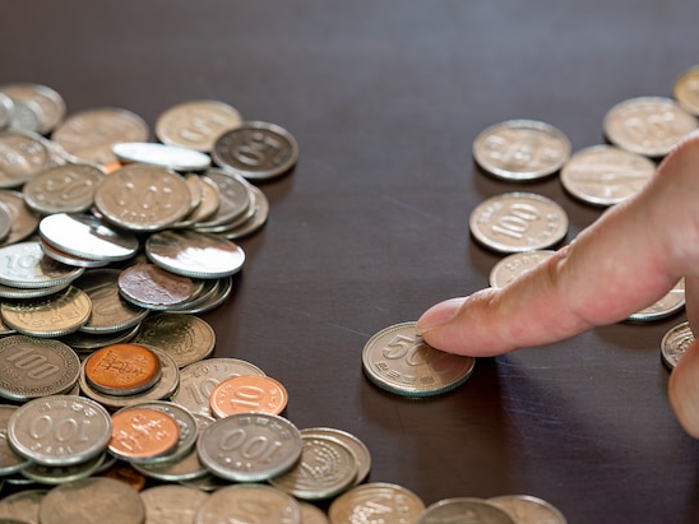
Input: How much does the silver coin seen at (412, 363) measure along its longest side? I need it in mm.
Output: 26 mm.
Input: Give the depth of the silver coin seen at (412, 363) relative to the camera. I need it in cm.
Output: Close to 43 cm.
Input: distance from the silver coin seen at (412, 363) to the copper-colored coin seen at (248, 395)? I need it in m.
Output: Approximately 0.04 m.
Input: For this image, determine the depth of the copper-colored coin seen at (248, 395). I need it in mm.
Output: Approximately 425 mm.
